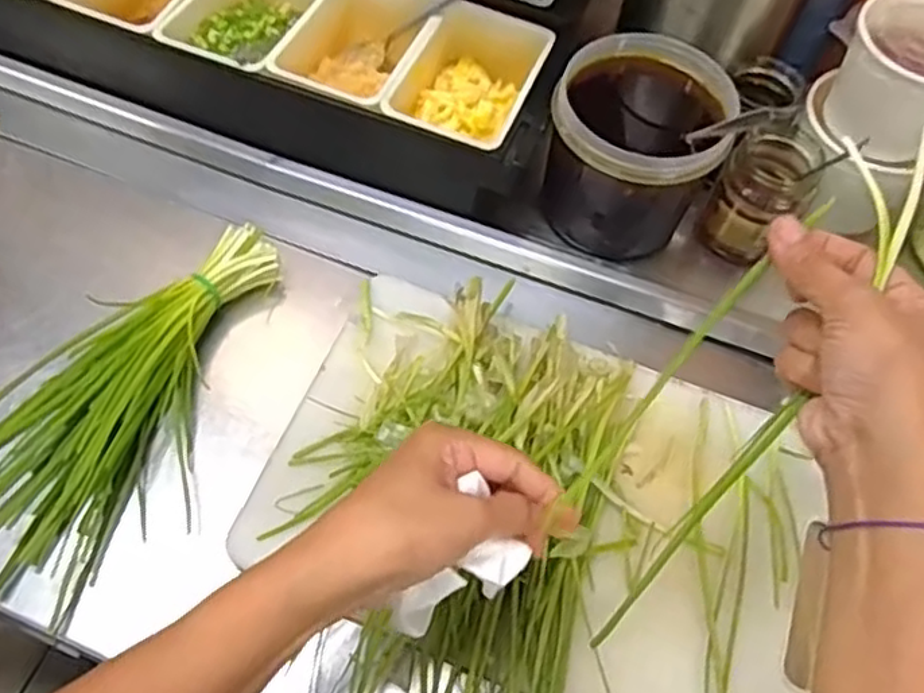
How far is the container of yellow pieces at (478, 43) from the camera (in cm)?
60.5
